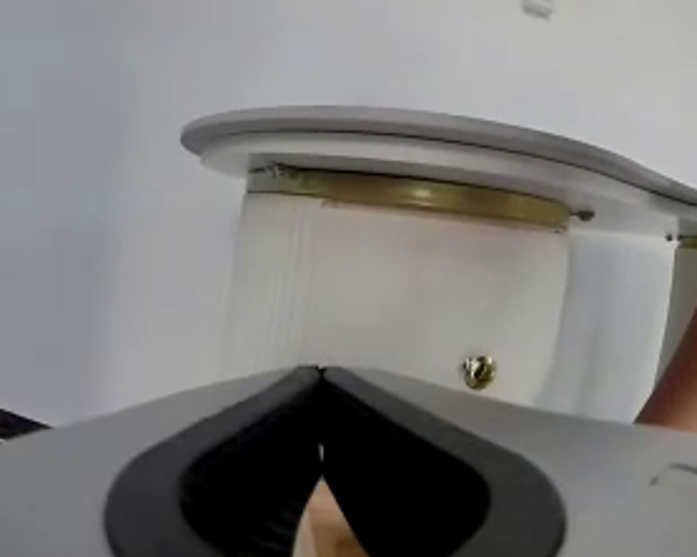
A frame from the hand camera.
- the point at x=249, y=6 z-depth: 727 millimeters
- farther item, the point at x=434, y=154 vs the point at x=189, y=287: the point at x=189, y=287
- depth order the point at x=625, y=136 vs the point at x=209, y=247 - farther: the point at x=625, y=136
- true distance the point at x=414, y=28 to the point at x=249, y=6: 419 millimeters
- 3D dist the point at x=209, y=247 to the point at x=189, y=287: 101 millimeters
- depth to the point at x=414, y=28: 798 millimeters
- camera-to-point at x=592, y=141 distance: 924 millimeters
